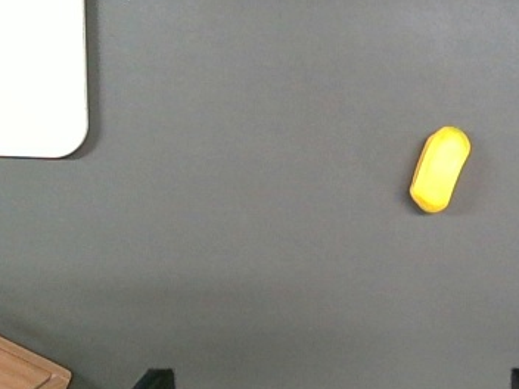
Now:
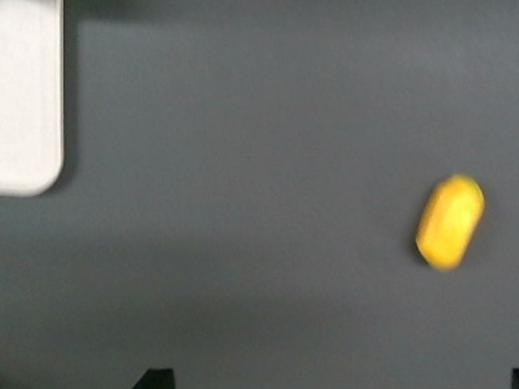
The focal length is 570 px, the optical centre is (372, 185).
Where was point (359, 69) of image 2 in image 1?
[351, 33]
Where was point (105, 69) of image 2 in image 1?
[122, 44]
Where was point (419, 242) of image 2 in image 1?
[411, 190]
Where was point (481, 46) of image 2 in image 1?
[463, 6]
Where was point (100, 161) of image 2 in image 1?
[121, 127]
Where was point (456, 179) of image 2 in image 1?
[444, 129]
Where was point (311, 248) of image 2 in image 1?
[314, 201]
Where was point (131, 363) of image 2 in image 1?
[154, 313]
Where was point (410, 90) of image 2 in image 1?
[399, 50]
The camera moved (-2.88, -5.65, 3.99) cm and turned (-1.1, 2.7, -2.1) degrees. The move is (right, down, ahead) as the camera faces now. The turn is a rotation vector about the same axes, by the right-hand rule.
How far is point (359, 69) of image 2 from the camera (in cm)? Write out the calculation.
Match in image 1: (351, 33)
Lens distortion: small
Without the rotation = (351, 33) rotated by (1.1, -2.7, 2.1) degrees = (330, 20)
Shift in y = 20 - 69 = -49 px
Pixels from centre = 20 - 185 = -165 px
Depth = (focal length * move down - pixels from centre * move ahead) / shift = (570 * (-5.65) - (-165) * 3.99) / (-49) = (-3220.5 - (-658.35)) / (-49) = -2562.15 / (-49) = 52.3 cm
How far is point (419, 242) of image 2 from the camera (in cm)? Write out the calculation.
Match in image 1: (411, 190)
Lens distortion: small
Without the rotation = (411, 190) rotated by (1.1, -2.7, 2.1) degrees = (384, 180)
Shift in y = 180 - 242 = -62 px
Pixels from centre = 180 - 185 = -5 px
Depth = (focal length * move down - pixels from centre * move ahead) / shift = (570 * (-5.65) - (-5) * 3.99) / (-62) = (-3220.5 - (-19.95)) / (-62) = -3200.55 / (-62) = 51.6 cm
